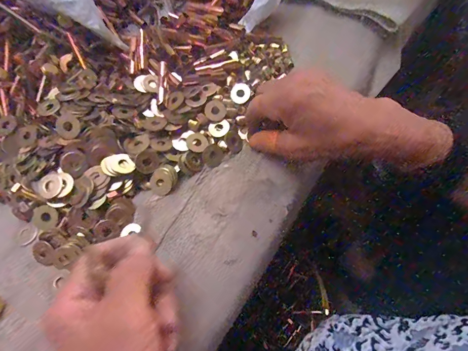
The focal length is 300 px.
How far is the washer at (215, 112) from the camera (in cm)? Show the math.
Edge pixels: (204, 111), (227, 111)
Real size ≈ 2.3 cm
Apparent size = 227 - 204 = 23 px
Depth = focal length · real size / apparent size = 300 · 2.3 / 23 = 30.0 cm
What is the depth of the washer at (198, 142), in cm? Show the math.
Edge pixels: (185, 142), (208, 142)
Real size ≈ 2.2 cm
Apparent size = 208 - 185 = 23 px
Depth = focal length · real size / apparent size = 300 · 2.2 / 23 = 28.7 cm
